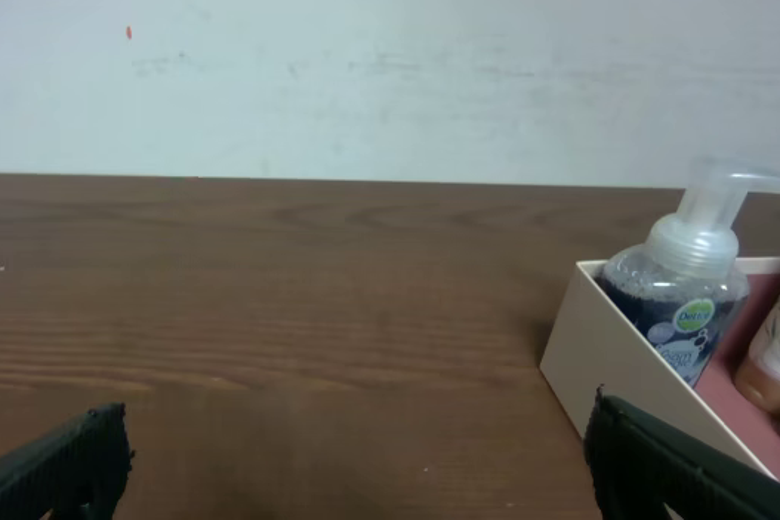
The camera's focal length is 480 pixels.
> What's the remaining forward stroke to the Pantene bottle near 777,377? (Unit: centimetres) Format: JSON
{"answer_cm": 16.9}
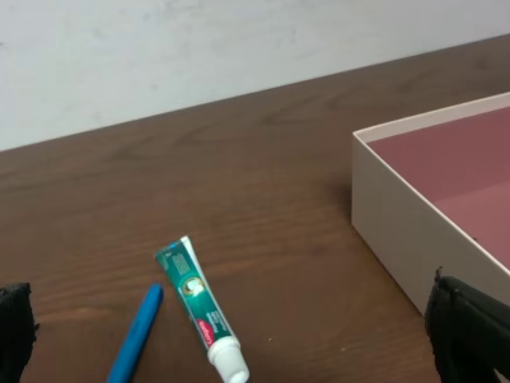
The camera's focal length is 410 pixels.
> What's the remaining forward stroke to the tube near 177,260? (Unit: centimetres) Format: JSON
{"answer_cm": 19.0}
